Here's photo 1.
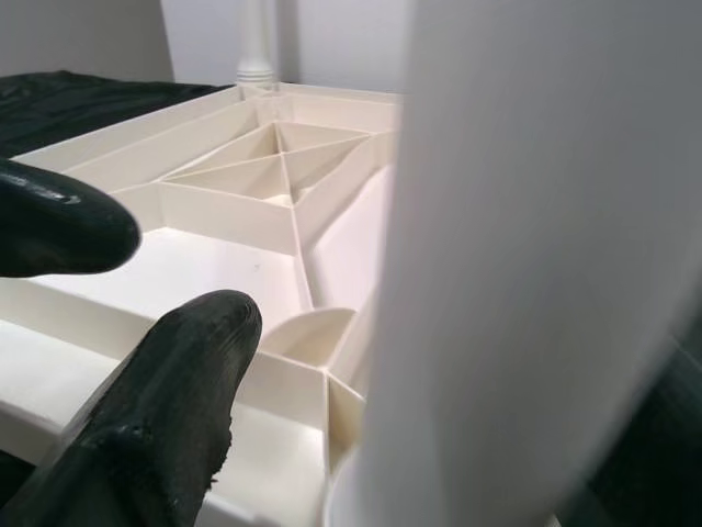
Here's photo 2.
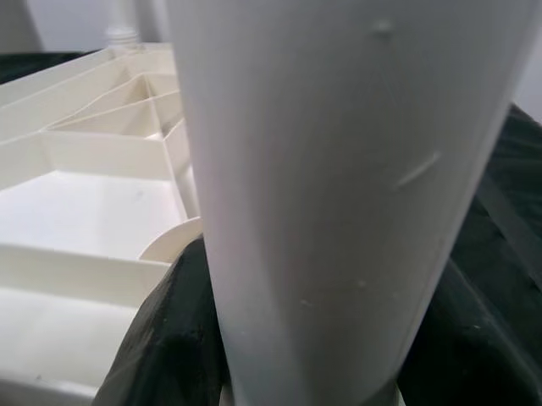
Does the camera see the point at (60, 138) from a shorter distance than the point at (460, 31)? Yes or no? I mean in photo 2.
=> no
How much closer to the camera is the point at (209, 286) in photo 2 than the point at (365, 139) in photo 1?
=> 31.0 centimetres
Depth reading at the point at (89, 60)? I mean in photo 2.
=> 43.1 centimetres
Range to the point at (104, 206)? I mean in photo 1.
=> 9.1 centimetres
